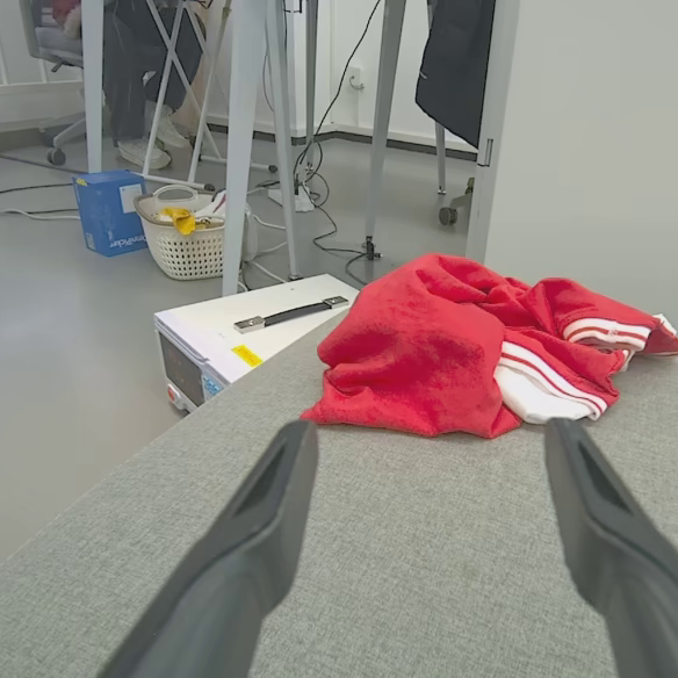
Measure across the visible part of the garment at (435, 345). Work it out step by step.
Physical size ≈ 17.4 cm
Edges: (330, 333), (623, 367)
Size in the image = √((623 − 330)² + (367 − 333)²) = 295 px
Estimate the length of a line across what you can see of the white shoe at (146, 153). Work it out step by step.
Physical size ≈ 18.3 cm
Edges: (116, 147), (170, 159)
Size in the image = √((170 − 116)² + (159 − 147)²) = 55 px
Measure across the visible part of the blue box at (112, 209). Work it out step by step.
Physical size ≈ 19.0 cm
Edges: (106, 172), (120, 253)
Size in the image = √((120 − 106)² + (253 − 172)²) = 82 px
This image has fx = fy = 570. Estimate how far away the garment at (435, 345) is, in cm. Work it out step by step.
Depth = focal length × physical size ÷ size in the image = 570 × 17.4 ÷ 295 = 33.6 cm
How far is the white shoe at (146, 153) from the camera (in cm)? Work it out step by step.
Depth = focal length × physical size ÷ size in the image = 570 × 18.3 ÷ 55 = 189.7 cm
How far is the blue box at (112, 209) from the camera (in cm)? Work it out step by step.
Depth = focal length × physical size ÷ size in the image = 570 × 19.0 ÷ 82 = 132.1 cm
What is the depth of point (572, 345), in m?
0.351
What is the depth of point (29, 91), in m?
2.229
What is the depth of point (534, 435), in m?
0.322
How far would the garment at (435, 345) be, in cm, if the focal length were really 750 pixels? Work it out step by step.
Depth = focal length × physical size ÷ size in the image = 750 × 17.4 ÷ 295 = 44.2 cm
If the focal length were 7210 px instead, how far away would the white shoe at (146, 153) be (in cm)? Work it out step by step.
Depth = focal length × physical size ÷ size in the image = 7210 × 18.3 ÷ 55 = 2399.0 cm
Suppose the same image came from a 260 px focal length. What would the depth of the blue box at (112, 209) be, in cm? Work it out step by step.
Depth = focal length × physical size ÷ size in the image = 260 × 19.0 ÷ 82 = 60.2 cm
